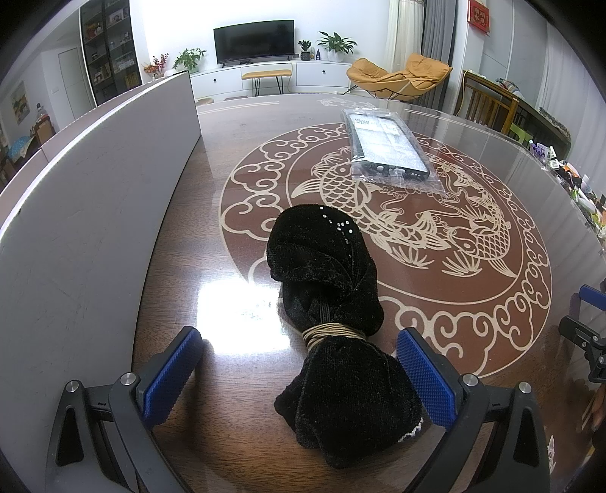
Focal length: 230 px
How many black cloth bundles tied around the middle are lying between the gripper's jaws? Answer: There is one tied black bundle.
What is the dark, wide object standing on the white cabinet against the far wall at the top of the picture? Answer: A flat-screen television
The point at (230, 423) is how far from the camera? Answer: 6.7 centimeters
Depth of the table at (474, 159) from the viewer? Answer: 20.9 centimeters
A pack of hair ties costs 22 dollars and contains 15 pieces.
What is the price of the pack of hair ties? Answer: 22 dollars
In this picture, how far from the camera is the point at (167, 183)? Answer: 13.4 centimeters
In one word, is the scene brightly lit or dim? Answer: Bright
